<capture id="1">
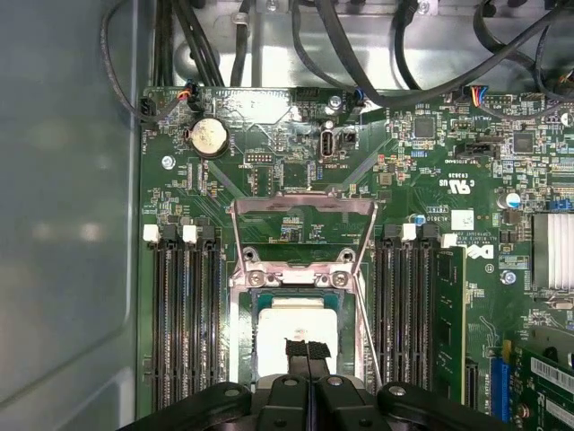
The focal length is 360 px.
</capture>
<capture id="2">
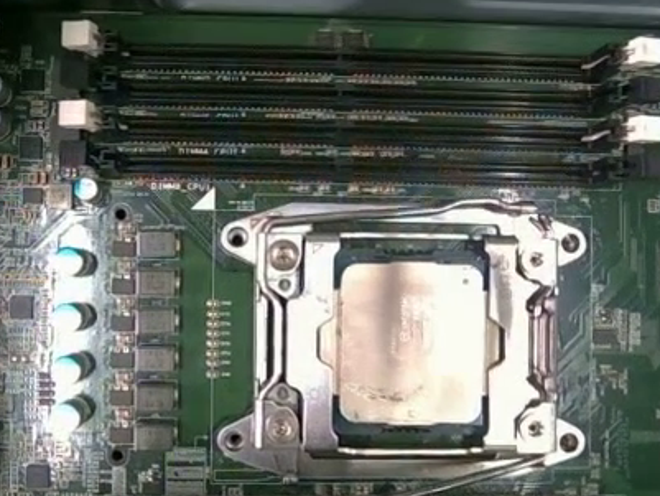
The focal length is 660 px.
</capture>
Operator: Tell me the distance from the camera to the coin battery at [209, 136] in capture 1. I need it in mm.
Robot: 198 millimetres.
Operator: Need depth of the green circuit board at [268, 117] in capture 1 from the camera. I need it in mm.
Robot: I'd estimate 205 millimetres.
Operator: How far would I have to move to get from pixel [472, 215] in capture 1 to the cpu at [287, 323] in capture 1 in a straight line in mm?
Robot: That's roughly 122 millimetres.
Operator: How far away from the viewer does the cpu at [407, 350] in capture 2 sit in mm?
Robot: Roughly 179 millimetres from the viewpoint.
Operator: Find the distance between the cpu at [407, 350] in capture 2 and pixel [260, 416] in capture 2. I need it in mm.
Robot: Just about 44 millimetres.
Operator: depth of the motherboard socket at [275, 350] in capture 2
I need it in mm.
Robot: I'd say 178 millimetres.
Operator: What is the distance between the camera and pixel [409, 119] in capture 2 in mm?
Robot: I'd say 190 millimetres.
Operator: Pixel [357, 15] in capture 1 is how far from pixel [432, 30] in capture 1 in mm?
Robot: It's about 48 millimetres.
